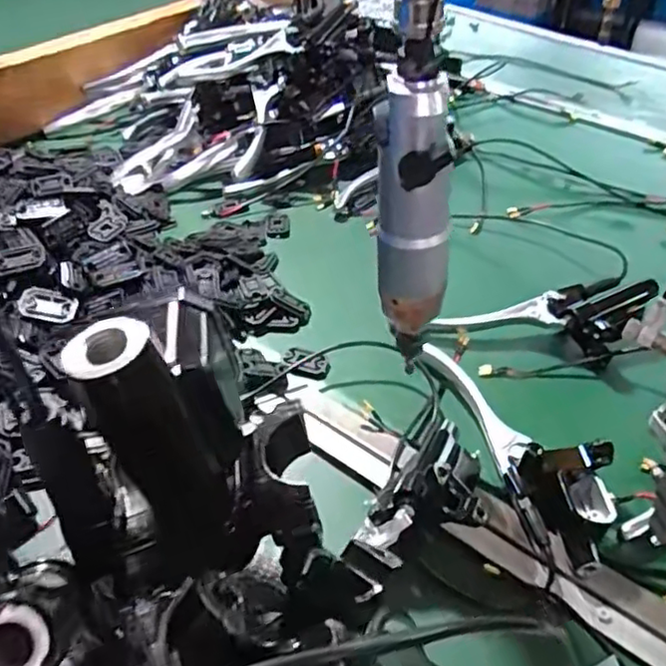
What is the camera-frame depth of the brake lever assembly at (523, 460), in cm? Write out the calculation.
Edges: (440, 350), (579, 574)
True size across the line of sight: about 18.0 cm
Size in pixels = sqrt((579 - 440)^2 + (574 - 350)^2) = 264 px
Focal length: about 650 px
Depth = focal length * true size / size in pixels = 650 * 18.0 / 264 = 44.3 cm
